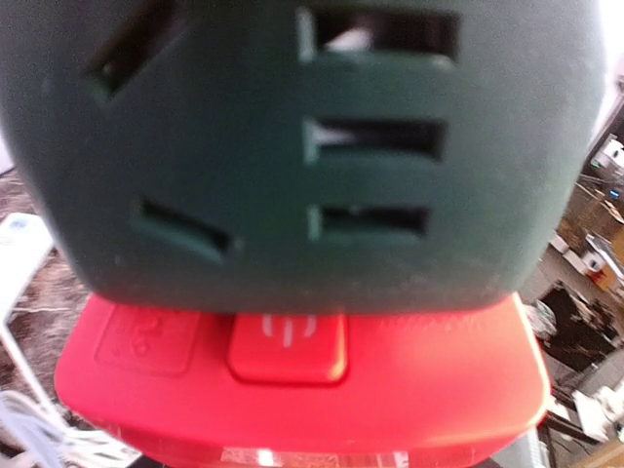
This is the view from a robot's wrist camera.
the point at [526, 402] depth:
0.045 meters.
3D dist the point at [303, 345] to the point at [23, 321]:
0.416 meters.
closer one (the point at [41, 326], the point at [556, 205]):
The point at [556, 205].
viewer distance to the point at [136, 148]:
0.041 meters.
closer one (the point at [303, 345], the point at [23, 321]):
The point at [303, 345].
depth reading for the point at [519, 120]:
0.036 meters.
